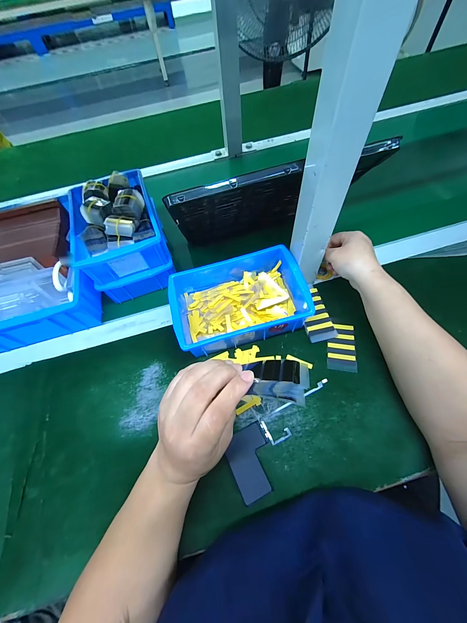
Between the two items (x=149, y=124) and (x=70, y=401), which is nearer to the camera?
(x=70, y=401)

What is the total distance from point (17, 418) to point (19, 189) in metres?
0.68

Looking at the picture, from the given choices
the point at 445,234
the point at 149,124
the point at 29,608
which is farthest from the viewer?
the point at 149,124

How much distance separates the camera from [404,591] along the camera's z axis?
16.5 cm

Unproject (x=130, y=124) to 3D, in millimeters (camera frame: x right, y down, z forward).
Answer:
(-297, -539, 703)

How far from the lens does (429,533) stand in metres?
0.19

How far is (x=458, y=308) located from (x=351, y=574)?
0.44 m

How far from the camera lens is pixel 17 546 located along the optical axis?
0.29 meters

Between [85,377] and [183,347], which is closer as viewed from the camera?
[183,347]

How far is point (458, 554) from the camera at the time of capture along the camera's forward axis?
173mm

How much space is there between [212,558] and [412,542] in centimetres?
17.0

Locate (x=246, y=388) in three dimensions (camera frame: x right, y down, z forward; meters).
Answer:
(0.010, 0.061, 0.192)

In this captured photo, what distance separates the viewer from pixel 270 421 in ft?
1.11

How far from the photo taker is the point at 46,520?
30.3 cm

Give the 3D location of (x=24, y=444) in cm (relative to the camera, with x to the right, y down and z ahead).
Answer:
(-29.6, 18.8, 34.6)

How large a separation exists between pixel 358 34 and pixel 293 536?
15.70 inches

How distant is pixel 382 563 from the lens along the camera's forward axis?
7.16 inches

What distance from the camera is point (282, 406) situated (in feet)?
1.14

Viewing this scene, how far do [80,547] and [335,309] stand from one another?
0.46 m

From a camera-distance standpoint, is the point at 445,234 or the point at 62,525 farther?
the point at 445,234

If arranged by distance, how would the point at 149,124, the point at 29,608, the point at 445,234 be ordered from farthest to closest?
the point at 149,124 > the point at 445,234 > the point at 29,608

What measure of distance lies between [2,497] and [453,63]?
189.9 centimetres

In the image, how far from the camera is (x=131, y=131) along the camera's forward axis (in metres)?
0.71
